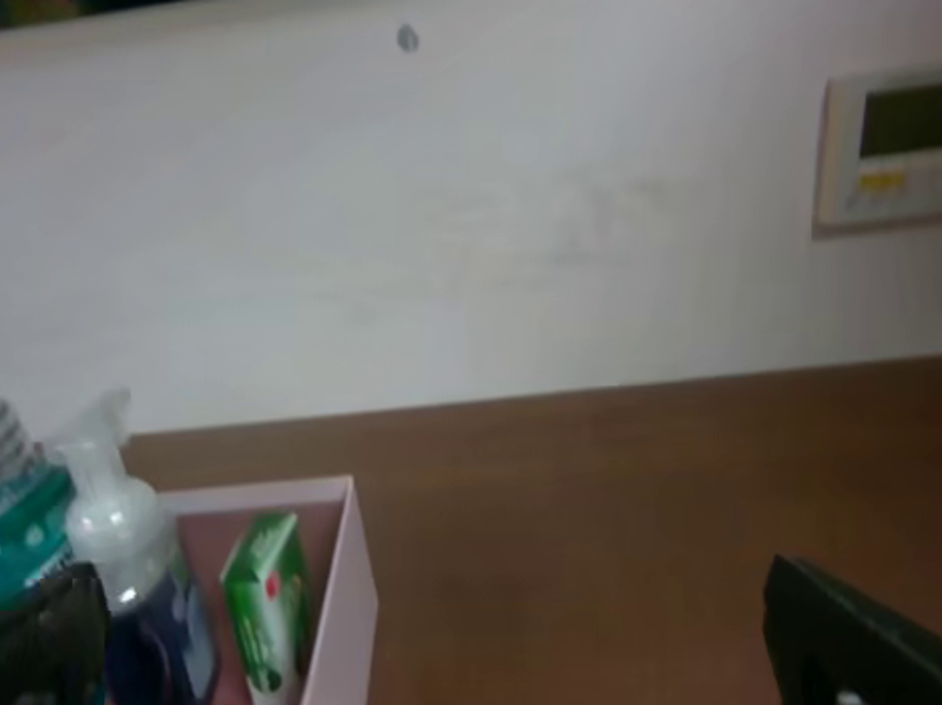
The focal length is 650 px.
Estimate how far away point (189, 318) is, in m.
0.641
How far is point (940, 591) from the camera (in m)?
0.357
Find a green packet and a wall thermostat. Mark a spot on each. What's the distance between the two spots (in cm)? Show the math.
Green packet: at (260, 599), depth ≈ 30.9 cm
Wall thermostat: at (902, 139), depth ≈ 53.9 cm
Offset in the image plane ≈ 56.4 cm
Depth offset = 53.9 - 30.9 = 23.0 cm
Distance = √(offset in the image plane² + depth offset²) = √(56.4² + 23.0²) = 60.9 cm
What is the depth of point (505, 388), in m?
0.654
